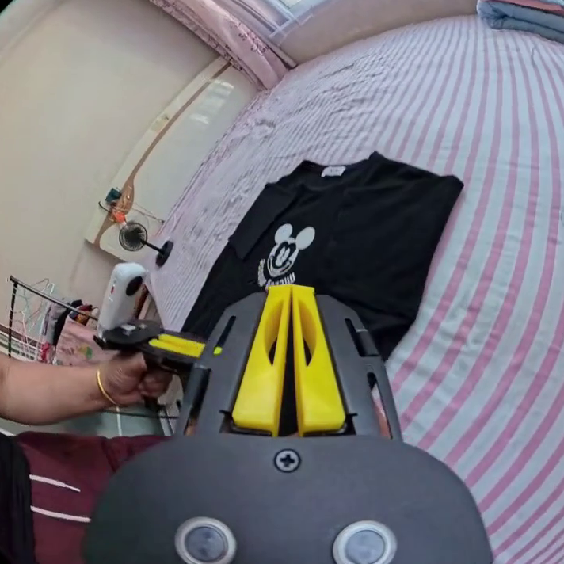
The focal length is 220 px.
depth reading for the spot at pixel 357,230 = 288 millimetres
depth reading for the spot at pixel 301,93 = 753 millimetres
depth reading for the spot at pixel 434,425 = 141 millimetres
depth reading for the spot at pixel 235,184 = 743 millimetres
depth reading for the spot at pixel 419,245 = 214 millimetres
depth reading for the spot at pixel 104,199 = 1075 millimetres
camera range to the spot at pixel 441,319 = 177 millimetres
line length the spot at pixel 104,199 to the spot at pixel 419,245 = 1612 millimetres
